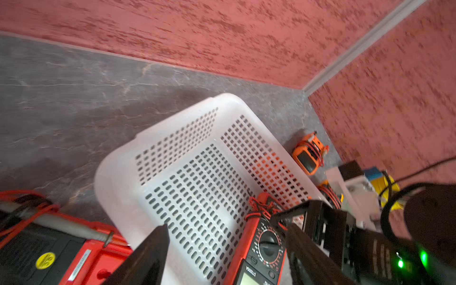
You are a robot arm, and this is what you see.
The red-and-black multimeter at x=258, y=257 sits 0.221 metres from the gripper's fingertips.
Along the gripper's pointing direction, the white basket at x=182, y=177 lies ahead of the fingertips by 0.179 metres.
The lateral correction needed for the white basket at x=182, y=177 is to the left.
